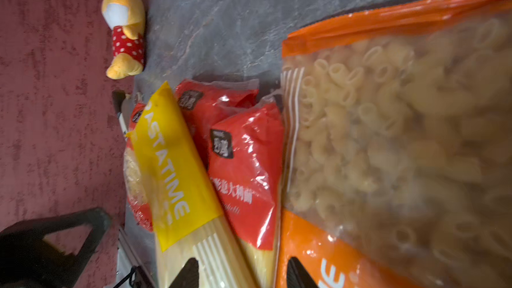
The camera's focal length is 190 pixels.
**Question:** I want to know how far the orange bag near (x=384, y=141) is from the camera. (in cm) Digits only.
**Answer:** 9.9

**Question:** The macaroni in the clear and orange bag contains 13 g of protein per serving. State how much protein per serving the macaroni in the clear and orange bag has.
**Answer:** 13 g per serving

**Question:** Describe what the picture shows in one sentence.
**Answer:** Several packages of pasta in yellow, red and orange packaging lie on a grey surface near a small toy figure, with dark gripper parts at the edge of the view.

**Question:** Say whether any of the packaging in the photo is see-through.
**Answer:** Yes, some of the packaging is see-through.

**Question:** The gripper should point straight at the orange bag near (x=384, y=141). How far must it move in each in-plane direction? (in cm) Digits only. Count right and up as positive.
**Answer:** [+7.6, +5.0]

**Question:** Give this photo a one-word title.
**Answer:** Pasta

